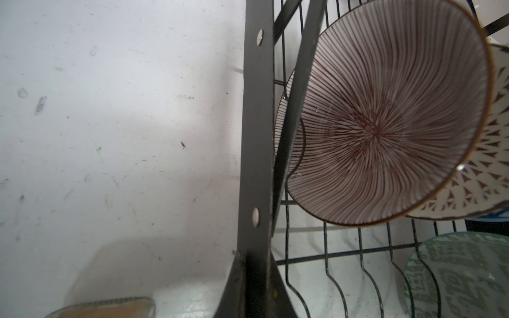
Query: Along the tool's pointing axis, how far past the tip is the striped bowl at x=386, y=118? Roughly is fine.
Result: 2 inches
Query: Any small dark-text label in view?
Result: nope
